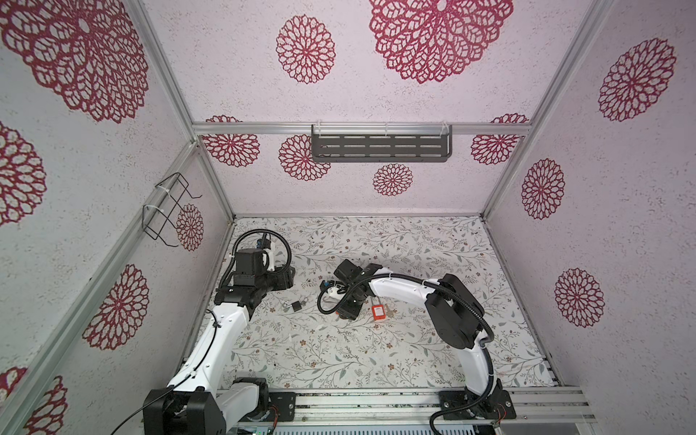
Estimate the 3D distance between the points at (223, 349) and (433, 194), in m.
1.03
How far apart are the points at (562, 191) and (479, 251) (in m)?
0.35
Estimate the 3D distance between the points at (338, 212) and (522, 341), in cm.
86.2
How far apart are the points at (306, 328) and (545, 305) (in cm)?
82.3
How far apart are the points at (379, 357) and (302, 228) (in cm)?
61.8
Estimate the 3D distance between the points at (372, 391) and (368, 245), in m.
0.55
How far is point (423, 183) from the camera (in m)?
1.17
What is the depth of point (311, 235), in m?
1.17
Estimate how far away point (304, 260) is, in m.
1.08
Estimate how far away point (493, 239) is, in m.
1.22
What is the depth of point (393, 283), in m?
0.63
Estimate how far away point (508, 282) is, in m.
1.03
